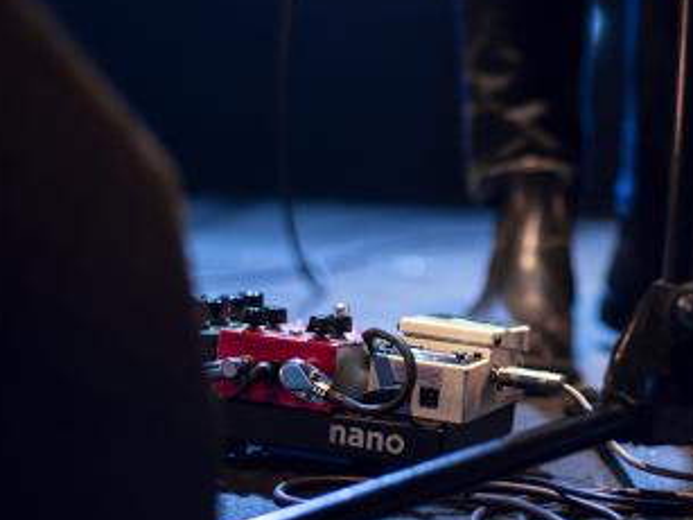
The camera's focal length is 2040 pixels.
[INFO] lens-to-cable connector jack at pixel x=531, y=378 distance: 5.1 feet
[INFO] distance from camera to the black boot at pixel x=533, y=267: 6.4 feet
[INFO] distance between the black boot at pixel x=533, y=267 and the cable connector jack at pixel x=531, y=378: 1.4 feet
